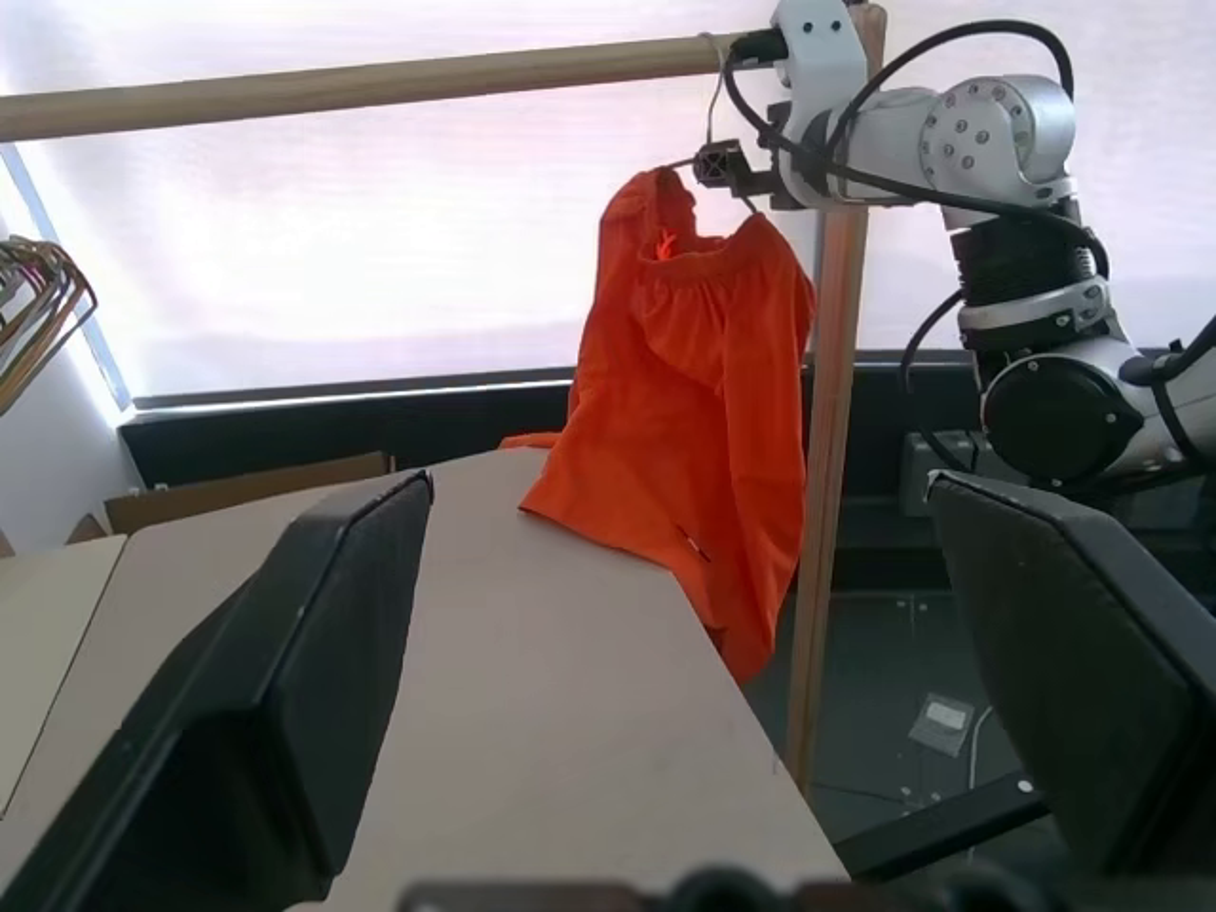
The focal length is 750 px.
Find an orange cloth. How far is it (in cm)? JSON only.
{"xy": [673, 466], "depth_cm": 58.3}
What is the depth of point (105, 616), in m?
0.53
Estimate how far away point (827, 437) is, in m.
0.73
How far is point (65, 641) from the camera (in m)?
0.51
